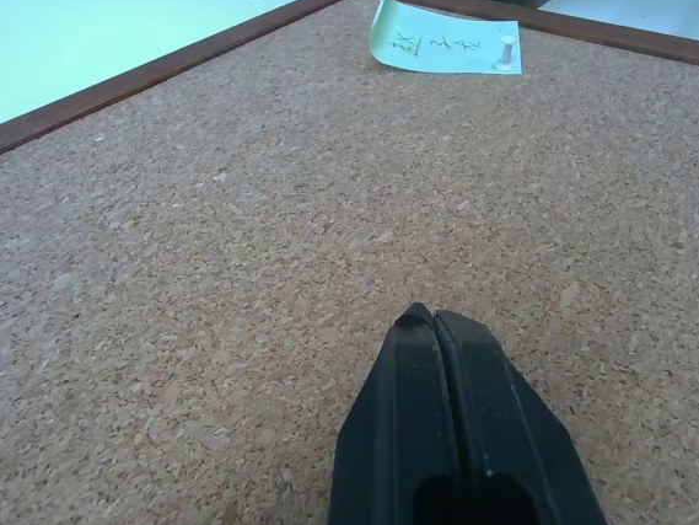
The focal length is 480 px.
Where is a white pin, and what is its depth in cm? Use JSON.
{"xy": [504, 65], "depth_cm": 19.5}
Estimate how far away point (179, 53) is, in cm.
21.4
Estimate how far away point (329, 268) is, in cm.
12.3
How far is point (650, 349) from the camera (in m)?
0.104
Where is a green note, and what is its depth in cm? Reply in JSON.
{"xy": [410, 38], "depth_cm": 21.6}
